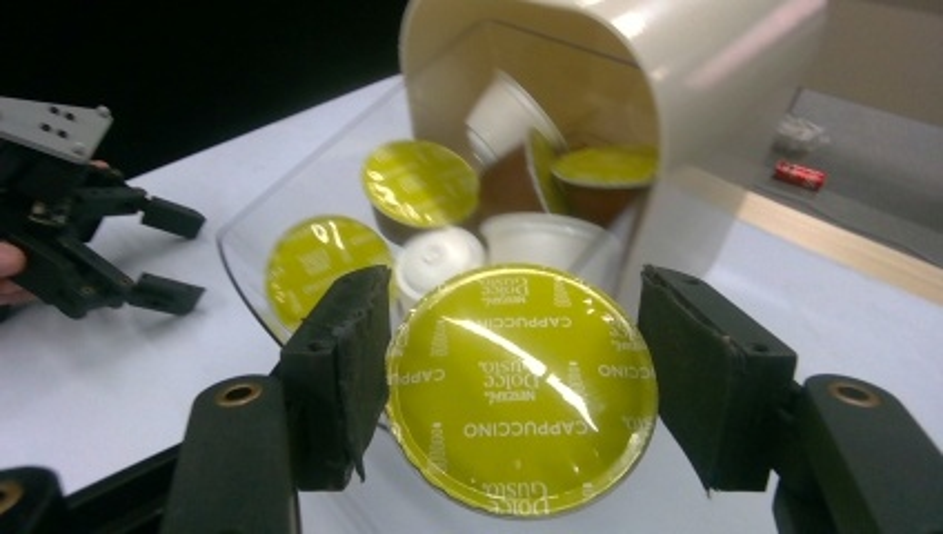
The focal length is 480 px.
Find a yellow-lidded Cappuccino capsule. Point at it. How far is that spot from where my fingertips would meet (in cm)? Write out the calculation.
Where the fingertips would meet: pixel (508, 304), depth ≈ 11.2 cm
Yellow-lidded Cappuccino capsule: pixel (521, 408), depth ≈ 8.7 cm
Forward = object depth - fingertip depth = 8.7 - 11.2 = -2.5 cm
Right of the fingertips ≈ 0.0 cm
Down from the fingertips ≈ 1.7 cm
Straight-line distance = sqrt(forward^2 + right^2 + down^2) = sqrt((-2.5)^2 + 0.0^2 + 1.7^2) = 3.0 cm
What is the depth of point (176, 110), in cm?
62.2
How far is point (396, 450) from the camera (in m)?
0.265
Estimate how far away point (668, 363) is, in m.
0.088
